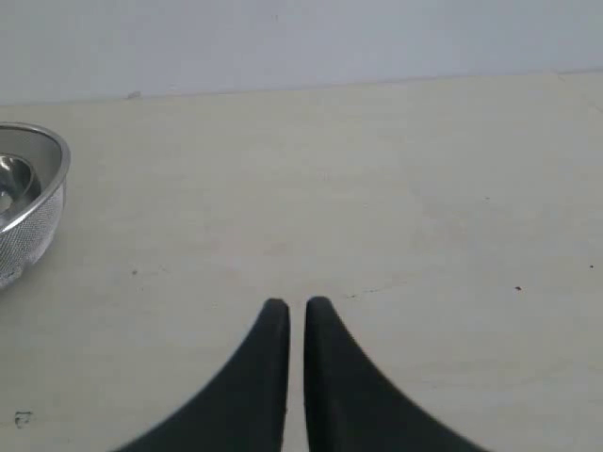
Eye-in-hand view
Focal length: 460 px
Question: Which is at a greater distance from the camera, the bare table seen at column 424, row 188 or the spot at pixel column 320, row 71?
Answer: the spot at pixel column 320, row 71

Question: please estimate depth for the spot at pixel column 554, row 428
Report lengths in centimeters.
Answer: about 26.7 cm

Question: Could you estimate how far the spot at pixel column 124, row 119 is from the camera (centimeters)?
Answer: about 62.8 cm

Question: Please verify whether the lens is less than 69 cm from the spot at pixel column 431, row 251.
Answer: yep

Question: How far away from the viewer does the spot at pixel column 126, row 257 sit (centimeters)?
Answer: about 40.3 cm

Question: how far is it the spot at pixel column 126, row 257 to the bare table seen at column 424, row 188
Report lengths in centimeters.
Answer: about 28.7 cm

